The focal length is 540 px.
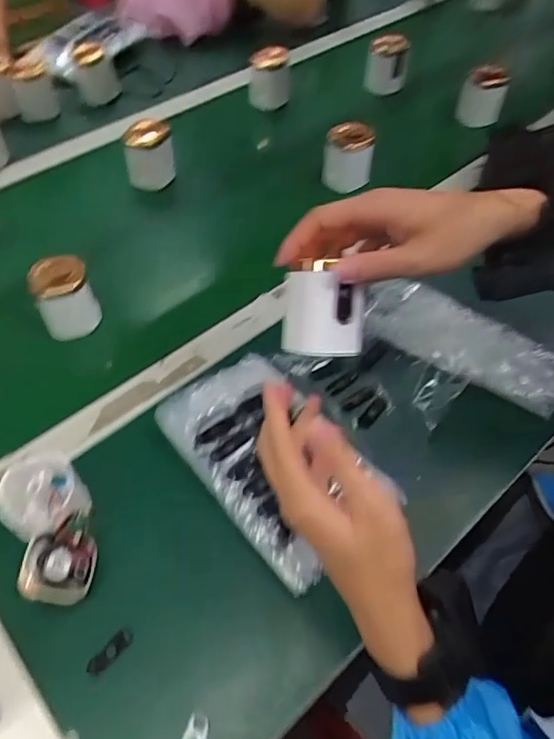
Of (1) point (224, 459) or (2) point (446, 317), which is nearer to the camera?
(1) point (224, 459)

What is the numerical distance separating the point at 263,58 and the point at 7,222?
1.541ft

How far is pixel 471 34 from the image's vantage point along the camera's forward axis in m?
1.042

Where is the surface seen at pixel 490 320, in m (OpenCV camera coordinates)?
(0.224, -0.051, 0.569)

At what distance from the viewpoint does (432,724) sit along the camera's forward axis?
331 millimetres

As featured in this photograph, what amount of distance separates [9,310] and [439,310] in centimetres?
55.7

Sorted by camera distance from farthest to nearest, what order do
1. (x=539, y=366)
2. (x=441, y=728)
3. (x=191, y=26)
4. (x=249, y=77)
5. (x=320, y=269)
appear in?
(x=191, y=26) → (x=249, y=77) → (x=539, y=366) → (x=320, y=269) → (x=441, y=728)

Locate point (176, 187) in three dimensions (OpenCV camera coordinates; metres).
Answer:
(-0.149, -0.270, 0.808)

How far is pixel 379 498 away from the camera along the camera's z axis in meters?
0.352

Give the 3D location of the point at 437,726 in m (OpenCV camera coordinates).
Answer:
(0.097, 0.216, 0.330)

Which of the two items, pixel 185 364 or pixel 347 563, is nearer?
pixel 347 563

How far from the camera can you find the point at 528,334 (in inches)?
22.10

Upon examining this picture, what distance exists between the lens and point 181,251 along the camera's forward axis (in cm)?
86.3

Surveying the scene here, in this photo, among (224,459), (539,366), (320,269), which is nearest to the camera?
(320,269)

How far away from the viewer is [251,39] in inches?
41.52

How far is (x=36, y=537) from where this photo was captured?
43.9 cm

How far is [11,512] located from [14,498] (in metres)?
0.011

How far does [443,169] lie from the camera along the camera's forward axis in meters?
1.109

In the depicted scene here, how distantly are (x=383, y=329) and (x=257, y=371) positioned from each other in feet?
0.483

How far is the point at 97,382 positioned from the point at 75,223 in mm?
228

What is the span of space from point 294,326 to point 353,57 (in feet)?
2.712

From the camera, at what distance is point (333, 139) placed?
0.745 m

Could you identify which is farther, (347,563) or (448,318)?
(448,318)
